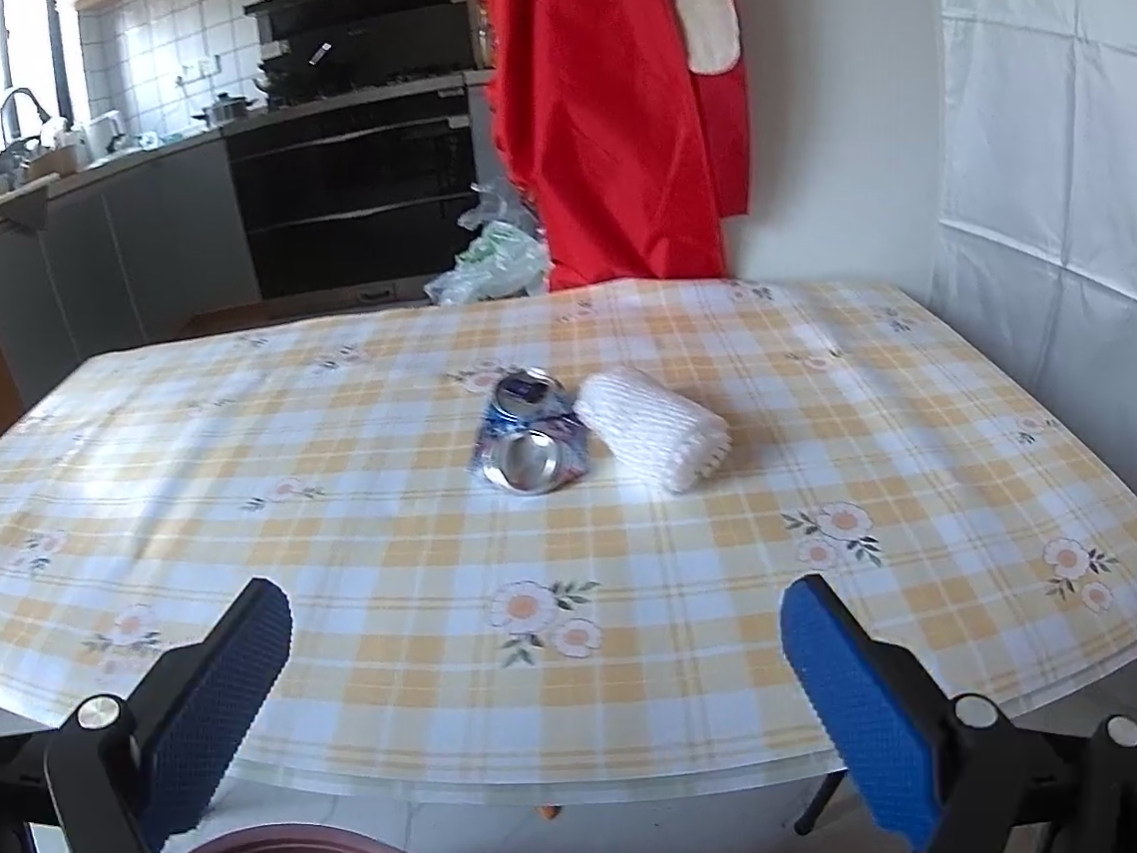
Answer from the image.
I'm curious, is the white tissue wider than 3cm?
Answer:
yes
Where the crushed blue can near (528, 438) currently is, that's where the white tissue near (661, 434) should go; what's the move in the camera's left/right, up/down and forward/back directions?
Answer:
left: 8.8cm, then down: 0.4cm, then forward: 4.4cm
